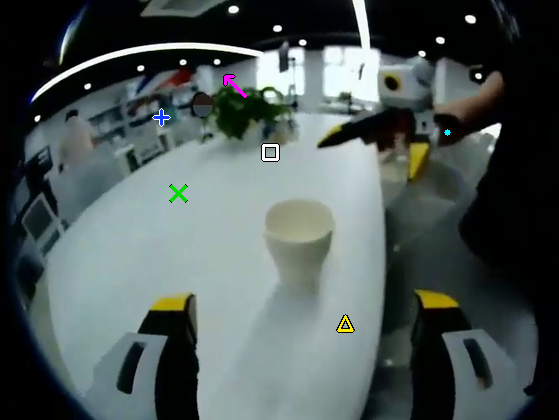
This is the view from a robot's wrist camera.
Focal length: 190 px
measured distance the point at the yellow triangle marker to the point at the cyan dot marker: 31.8 centimetres.
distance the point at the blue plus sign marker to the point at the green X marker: 396.2 centimetres.
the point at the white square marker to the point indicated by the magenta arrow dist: 621.4 centimetres.
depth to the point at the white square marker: 74.8 centimetres.
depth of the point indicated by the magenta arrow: 497.6 centimetres.
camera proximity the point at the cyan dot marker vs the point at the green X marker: The point at the cyan dot marker.
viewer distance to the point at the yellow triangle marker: 19.8 centimetres.
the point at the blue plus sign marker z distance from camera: 313.6 centimetres.
